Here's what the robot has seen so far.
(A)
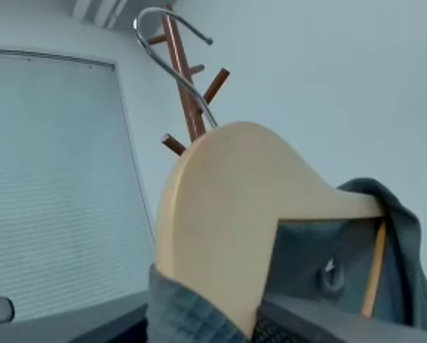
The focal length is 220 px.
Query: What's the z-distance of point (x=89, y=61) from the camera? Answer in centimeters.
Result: about 105.6 centimetres
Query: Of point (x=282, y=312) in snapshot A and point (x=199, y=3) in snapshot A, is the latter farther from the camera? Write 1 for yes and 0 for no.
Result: 1
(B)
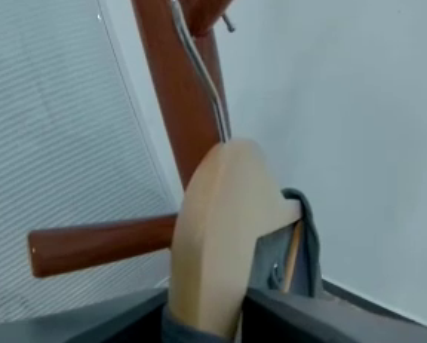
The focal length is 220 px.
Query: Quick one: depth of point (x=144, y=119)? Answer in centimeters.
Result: about 79.6 centimetres
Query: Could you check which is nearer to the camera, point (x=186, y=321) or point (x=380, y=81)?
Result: point (x=186, y=321)
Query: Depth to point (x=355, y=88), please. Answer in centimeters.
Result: about 49.0 centimetres
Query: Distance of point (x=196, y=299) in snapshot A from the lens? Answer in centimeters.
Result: about 7.0 centimetres
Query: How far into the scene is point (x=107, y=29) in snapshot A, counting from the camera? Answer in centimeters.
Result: about 118.6 centimetres
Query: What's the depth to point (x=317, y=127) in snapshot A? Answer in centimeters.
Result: about 69.7 centimetres
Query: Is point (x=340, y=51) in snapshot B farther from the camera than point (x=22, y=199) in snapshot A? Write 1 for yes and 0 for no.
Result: 0
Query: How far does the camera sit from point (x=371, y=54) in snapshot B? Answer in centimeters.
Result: about 42.0 centimetres
